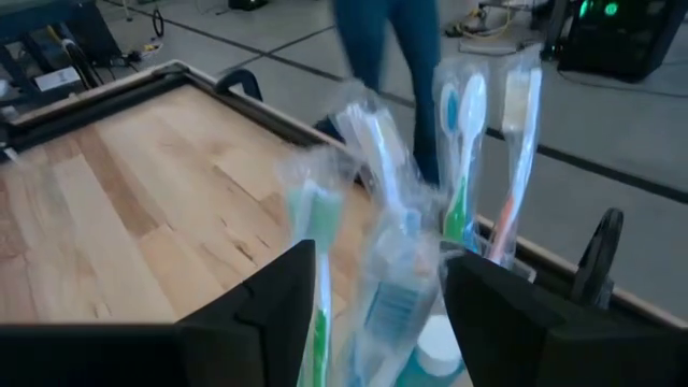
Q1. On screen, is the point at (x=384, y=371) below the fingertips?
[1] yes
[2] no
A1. 1

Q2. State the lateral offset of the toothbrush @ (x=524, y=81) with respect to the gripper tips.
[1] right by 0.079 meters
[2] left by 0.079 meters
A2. 1

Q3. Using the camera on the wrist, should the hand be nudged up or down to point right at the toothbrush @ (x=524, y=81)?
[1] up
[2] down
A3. 1

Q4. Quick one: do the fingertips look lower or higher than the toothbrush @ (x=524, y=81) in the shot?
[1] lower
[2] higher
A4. 1

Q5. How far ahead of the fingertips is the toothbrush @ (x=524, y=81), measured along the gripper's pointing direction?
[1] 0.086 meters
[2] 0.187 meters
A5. 1

